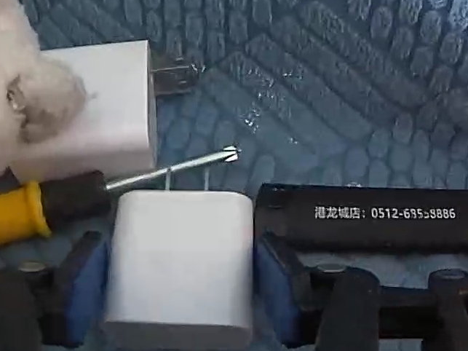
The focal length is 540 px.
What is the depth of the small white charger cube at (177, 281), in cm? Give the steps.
Physical size ≈ 3.8 cm
Opposite edges: (177, 349), (178, 191)
Apparent size = √((178 − 177)² + (349 − 191)²) = 158 px
Distance = focal length × physical size / apparent size = 540 × 3.8 / 158 = 13.0 cm
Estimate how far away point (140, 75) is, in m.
0.192
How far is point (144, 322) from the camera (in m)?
0.111
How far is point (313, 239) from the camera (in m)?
0.170
